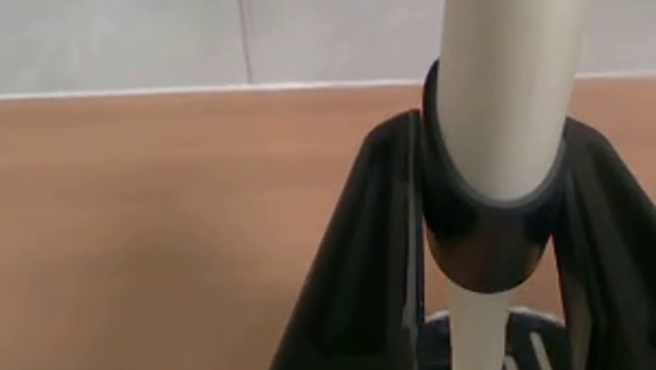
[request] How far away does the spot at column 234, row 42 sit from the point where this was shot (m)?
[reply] 0.656m
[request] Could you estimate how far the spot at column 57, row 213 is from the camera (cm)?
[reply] 57.5cm
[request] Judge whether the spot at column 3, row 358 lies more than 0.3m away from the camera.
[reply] Yes
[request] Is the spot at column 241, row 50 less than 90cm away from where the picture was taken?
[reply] Yes
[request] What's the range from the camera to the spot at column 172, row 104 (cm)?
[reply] 65.5cm
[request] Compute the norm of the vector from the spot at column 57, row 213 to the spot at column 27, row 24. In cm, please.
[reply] 17.3cm
